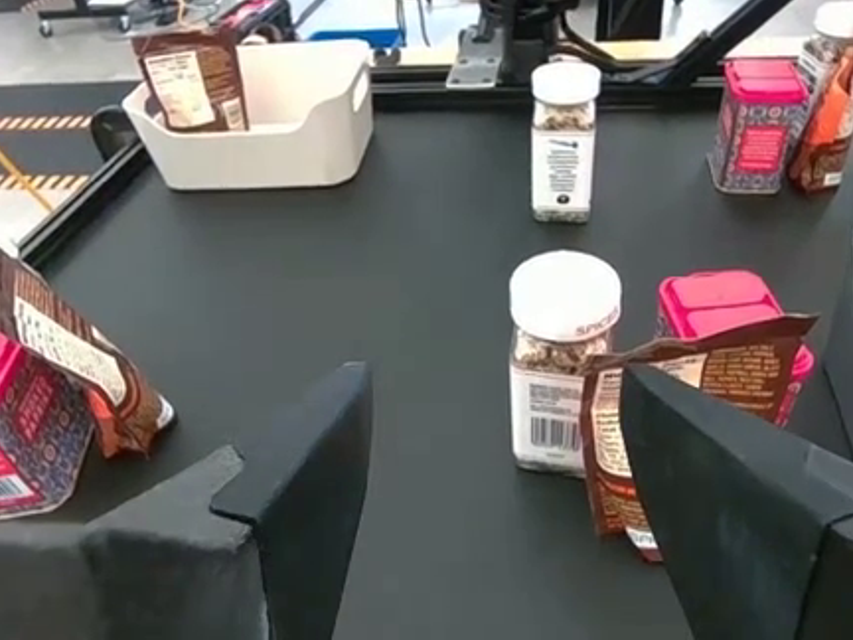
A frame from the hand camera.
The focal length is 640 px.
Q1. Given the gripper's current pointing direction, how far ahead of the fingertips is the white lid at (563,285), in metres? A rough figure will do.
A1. Still 0.15 metres.

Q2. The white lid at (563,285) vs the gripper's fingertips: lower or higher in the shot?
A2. In the shot, the white lid at (563,285) appears higher than the gripper's fingertips.

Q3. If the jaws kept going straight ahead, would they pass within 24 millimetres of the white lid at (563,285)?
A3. no

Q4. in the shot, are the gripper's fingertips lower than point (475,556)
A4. No.

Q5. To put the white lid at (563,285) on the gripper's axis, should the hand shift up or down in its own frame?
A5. The gripper should go down.

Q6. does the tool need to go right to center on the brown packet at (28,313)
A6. no

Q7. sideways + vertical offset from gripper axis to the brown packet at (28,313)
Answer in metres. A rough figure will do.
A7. Shift 0.20 metres left and 0.06 metres down.

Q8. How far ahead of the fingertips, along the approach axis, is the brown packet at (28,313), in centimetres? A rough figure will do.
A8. Around 18 centimetres forward.

